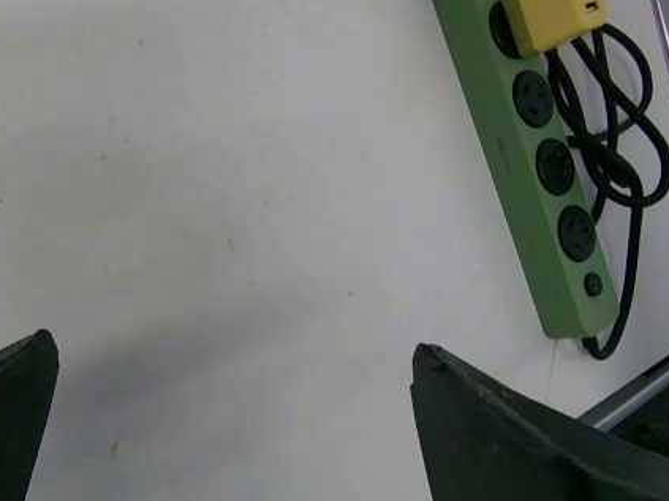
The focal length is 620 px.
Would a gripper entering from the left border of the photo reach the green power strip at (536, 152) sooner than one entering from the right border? No.
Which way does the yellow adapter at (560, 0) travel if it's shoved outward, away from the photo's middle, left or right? Right.
